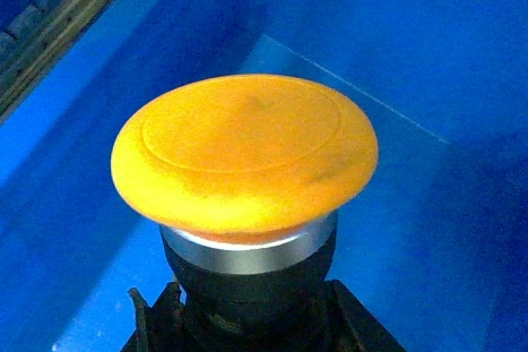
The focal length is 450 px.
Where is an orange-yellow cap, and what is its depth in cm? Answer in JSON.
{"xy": [243, 156], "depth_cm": 6.5}
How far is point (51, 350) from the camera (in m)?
0.292
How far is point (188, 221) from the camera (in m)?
0.061
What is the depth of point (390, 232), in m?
0.377
